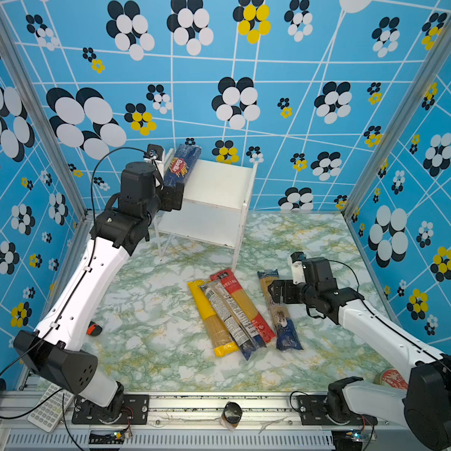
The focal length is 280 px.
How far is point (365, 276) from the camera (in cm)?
102.7
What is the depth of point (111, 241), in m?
0.47
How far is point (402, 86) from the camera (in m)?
0.85
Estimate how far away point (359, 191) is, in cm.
113.6
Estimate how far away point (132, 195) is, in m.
0.51
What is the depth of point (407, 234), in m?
0.92
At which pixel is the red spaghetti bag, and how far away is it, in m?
(225, 277), 0.978 m
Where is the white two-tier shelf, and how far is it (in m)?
(212, 208), 0.788 m
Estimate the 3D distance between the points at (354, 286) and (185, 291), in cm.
61.0
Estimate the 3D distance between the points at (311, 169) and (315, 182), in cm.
6.0
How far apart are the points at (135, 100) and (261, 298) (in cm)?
78.6
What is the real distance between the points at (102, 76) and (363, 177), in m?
1.01
